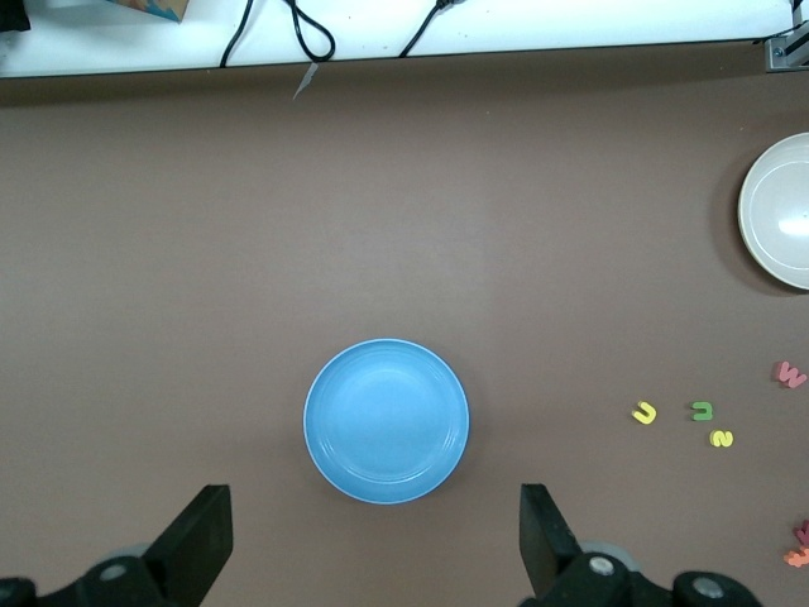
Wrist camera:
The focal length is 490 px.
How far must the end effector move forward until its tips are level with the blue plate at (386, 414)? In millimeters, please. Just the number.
431
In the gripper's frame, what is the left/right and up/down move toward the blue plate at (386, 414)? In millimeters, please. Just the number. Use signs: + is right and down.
[-18, 105]
